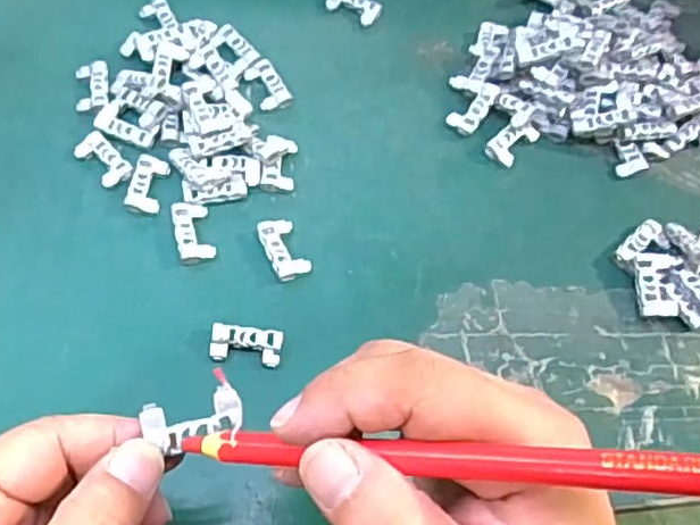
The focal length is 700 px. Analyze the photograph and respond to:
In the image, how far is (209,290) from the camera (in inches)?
12.24

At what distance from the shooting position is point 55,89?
0.35 metres

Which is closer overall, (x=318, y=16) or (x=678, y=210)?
(x=678, y=210)

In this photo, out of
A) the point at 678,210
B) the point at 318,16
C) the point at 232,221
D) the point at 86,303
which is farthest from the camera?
the point at 318,16

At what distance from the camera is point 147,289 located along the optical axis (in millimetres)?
308

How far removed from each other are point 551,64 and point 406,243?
5.11 inches

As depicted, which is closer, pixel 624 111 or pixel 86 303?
pixel 86 303

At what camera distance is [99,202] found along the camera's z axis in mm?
326

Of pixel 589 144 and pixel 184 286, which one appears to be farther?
pixel 589 144

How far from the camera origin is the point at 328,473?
169mm

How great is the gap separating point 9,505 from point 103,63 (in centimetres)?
25.1

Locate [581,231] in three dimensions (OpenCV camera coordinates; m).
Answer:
(0.112, -0.015, 0.358)

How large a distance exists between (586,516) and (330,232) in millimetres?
192

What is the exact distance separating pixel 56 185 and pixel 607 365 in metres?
0.27

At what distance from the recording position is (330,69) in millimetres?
388

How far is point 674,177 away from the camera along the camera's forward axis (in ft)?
1.26

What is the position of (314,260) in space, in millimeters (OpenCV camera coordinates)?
(-17, -1, 327)

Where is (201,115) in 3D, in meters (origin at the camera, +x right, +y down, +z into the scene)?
(-0.074, -0.073, 0.344)

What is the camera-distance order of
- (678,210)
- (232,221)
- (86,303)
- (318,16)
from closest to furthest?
(86,303) → (232,221) → (678,210) → (318,16)

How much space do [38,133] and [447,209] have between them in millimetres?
207

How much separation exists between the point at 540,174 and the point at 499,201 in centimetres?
2.9

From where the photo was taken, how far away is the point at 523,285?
0.34 m

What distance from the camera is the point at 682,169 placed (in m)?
0.39
